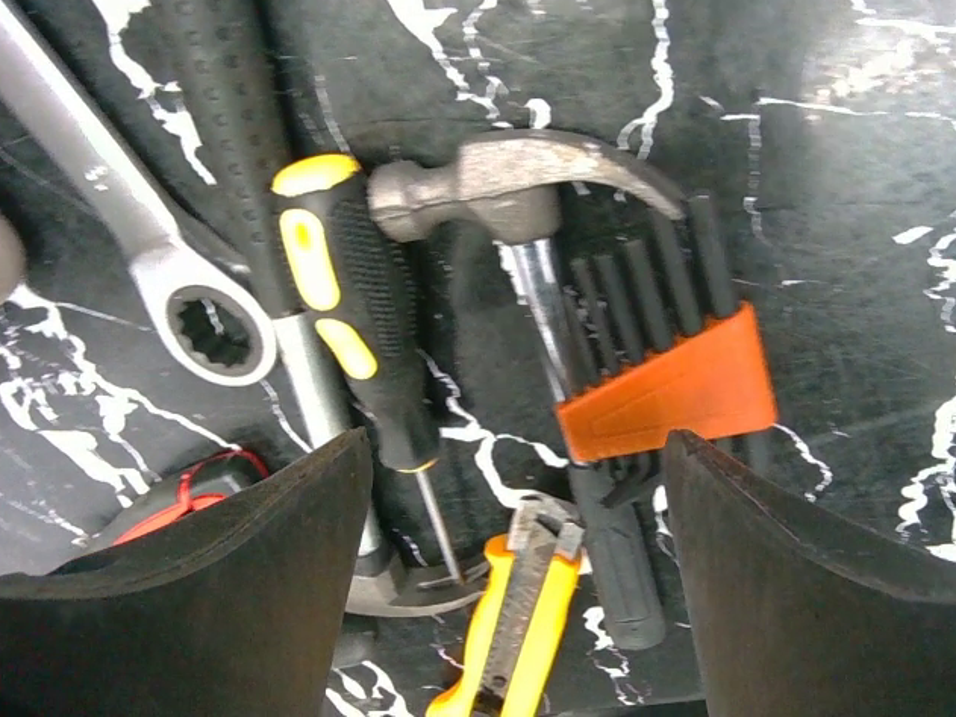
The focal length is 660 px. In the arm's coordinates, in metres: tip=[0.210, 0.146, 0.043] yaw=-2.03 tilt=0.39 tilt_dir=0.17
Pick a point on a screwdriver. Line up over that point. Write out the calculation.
Screwdriver: at (346, 261)
Going straight down, the gripper lands at: (542, 369)
Error right in the image ≈ -0.040 m
Error up in the image ≈ 0.037 m
Image right, in the arm's axes = (cos(yaw), sin(yaw)) = (cos(-2.03), sin(-2.03)) = (-0.443, -0.896)
Image up, in the arm's axes = (-sin(yaw), cos(yaw)) = (0.896, -0.443)
Move = error right × image right + error up × image up = -0.040 × (-0.443, -0.896) + 0.037 × (0.896, -0.443) = (0.051, 0.019) m
New position = tip + move = (0.210, 0.146) + (0.051, 0.019) = (0.261, 0.165) m
Distance to move = √(0.051² + 0.019²) = 0.054 m
Lined up to begin with (within 0.02 m)? 0.054 ≥ 0.02, so no
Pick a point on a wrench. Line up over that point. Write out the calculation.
Wrench: at (212, 323)
Going straight down, the gripper lands at: (542, 369)
Error right in the image ≈ -0.093 m
Error up in the image ≈ 0.007 m
Image right, in the arm's axes = (cos(yaw), sin(yaw)) = (cos(-2.03), sin(-2.03)) = (-0.443, -0.896)
Image up, in the arm's axes = (-sin(yaw), cos(yaw)) = (0.896, -0.443)
Move = error right × image right + error up × image up = -0.093 × (-0.443, -0.896) + 0.007 × (0.896, -0.443) = (0.047, 0.080) m
New position = tip + move = (0.210, 0.146) + (0.047, 0.080) = (0.257, 0.226) m
Distance to move = √(0.047² + 0.080²) = 0.093 m
Lined up to begin with (within 0.02 m)? 0.093 ≥ 0.02, so no
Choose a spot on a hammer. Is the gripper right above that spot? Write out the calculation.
Hammer: at (493, 190)
Going straight down, the gripper lands at: (542, 369)
Error right in the image ≈ -0.008 m
Error up in the image ≈ 0.053 m
Image right, in the arm's axes = (cos(yaw), sin(yaw)) = (cos(-2.03), sin(-2.03)) = (-0.443, -0.896)
Image up, in the arm's axes = (-sin(yaw), cos(yaw)) = (0.896, -0.443)
Move = error right × image right + error up × image up = -0.008 × (-0.443, -0.896) + 0.053 × (0.896, -0.443) = (0.051, -0.016) m
New position = tip + move = (0.210, 0.146) + (0.051, -0.016) = (0.261, 0.130) m
Distance to move = √(0.051² + (-0.016)²) = 0.053 m
Lined up (within 0.02 m)? 0.053 ≥ 0.02, so no
